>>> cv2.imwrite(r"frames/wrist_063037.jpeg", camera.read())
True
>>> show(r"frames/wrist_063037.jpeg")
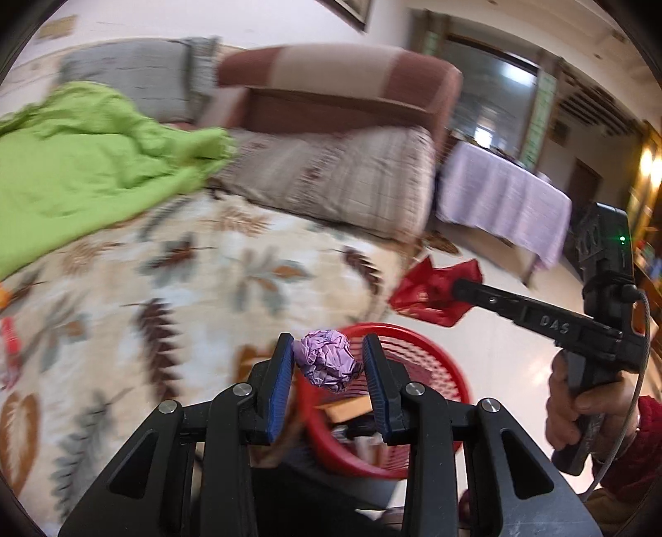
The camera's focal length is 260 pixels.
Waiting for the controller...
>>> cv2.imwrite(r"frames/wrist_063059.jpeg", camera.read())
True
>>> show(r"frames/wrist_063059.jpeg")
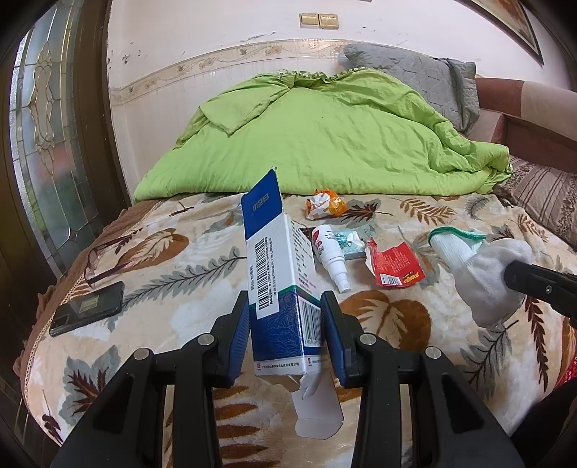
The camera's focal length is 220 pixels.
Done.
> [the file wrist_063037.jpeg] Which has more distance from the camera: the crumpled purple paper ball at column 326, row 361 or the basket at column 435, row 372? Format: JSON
{"value": "basket"}
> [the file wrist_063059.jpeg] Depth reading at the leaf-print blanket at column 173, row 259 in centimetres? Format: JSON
{"value_cm": 33.5}
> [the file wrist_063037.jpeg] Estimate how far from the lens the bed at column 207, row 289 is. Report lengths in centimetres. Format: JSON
{"value_cm": 33.4}
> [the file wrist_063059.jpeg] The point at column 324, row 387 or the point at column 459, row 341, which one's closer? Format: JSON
{"value": "point at column 324, row 387"}
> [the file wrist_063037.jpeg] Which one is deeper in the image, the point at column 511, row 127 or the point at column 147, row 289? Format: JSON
{"value": "point at column 511, row 127"}
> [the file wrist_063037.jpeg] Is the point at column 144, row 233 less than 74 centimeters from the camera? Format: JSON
{"value": true}
